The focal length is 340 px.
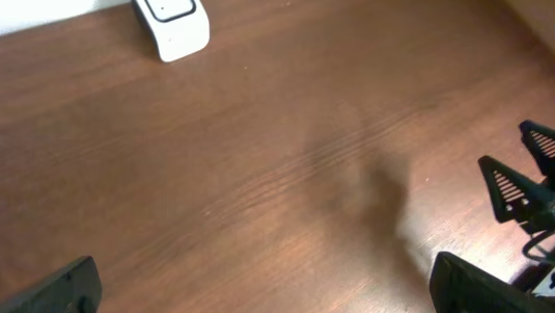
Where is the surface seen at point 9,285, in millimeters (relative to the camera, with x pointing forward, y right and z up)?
(381, -313, -150)

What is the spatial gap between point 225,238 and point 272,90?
26.0 cm

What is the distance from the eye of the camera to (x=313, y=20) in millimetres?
669

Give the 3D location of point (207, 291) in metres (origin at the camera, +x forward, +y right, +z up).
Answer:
(0.435, -0.090, -0.175)

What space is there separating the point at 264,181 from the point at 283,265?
4.92 inches

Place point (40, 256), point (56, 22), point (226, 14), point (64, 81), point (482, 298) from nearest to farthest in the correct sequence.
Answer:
point (482, 298), point (40, 256), point (64, 81), point (56, 22), point (226, 14)

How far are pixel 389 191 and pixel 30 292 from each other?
546 mm

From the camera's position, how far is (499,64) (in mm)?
764

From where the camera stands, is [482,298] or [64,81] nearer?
[482,298]

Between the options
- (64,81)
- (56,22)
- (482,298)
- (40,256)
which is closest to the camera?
(482,298)

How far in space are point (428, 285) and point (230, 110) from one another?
0.41 m

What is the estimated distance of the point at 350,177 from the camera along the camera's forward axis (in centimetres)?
55.3

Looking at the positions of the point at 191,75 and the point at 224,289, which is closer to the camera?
the point at 224,289

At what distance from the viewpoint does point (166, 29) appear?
49.9 cm

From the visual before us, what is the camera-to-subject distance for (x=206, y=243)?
0.46m

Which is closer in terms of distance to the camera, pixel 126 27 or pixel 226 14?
pixel 126 27

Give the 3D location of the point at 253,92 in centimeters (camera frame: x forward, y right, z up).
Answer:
(57.0, -4.0, 10.9)

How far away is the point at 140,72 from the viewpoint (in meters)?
0.53

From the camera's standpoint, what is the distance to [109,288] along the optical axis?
40.7 centimetres

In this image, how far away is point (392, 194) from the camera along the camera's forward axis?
1.840ft

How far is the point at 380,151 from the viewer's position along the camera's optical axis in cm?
58.8

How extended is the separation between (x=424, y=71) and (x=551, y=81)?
13.66 inches

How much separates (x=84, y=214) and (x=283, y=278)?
27.8 centimetres
